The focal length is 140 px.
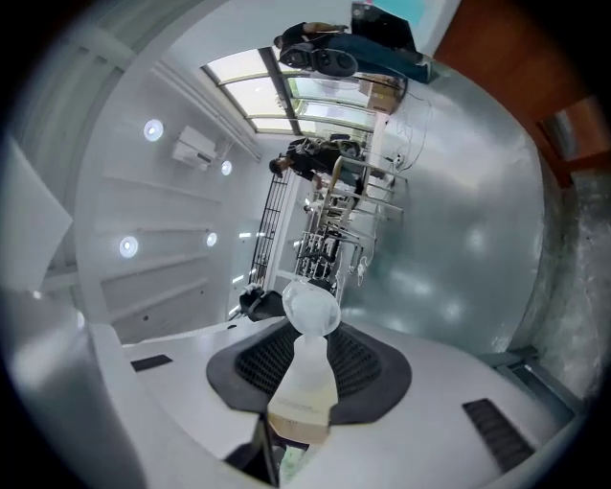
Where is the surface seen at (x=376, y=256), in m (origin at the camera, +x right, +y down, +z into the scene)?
(0.739, 0.124, 1.398)

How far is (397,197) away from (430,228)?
658 mm

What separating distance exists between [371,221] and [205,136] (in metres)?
5.87

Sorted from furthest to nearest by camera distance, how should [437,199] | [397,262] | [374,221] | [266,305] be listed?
1. [374,221]
2. [266,305]
3. [397,262]
4. [437,199]

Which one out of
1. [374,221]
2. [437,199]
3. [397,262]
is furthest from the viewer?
[374,221]

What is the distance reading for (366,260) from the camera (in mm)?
1658

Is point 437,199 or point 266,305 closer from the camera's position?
point 437,199

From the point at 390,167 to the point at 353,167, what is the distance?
71.7 cm

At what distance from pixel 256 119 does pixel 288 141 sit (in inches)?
61.26

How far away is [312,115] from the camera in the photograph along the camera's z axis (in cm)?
358.0

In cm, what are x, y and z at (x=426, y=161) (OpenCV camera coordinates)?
(92.2, -63.9, 81.6)

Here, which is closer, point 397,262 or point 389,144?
point 397,262

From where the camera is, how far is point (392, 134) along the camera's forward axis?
1706mm

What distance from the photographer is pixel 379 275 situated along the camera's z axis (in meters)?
1.23

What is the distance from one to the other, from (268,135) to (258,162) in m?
1.31

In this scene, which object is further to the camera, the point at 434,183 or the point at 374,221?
the point at 374,221

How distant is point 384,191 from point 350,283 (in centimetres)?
131.1

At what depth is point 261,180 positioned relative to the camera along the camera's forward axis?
5989mm

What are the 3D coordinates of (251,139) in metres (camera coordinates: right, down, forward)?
(-2.243, -4.329, 5.016)

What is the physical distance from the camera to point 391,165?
5.120ft

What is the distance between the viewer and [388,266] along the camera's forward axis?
1.12 meters

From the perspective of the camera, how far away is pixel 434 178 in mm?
715

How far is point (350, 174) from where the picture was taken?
135.3 centimetres
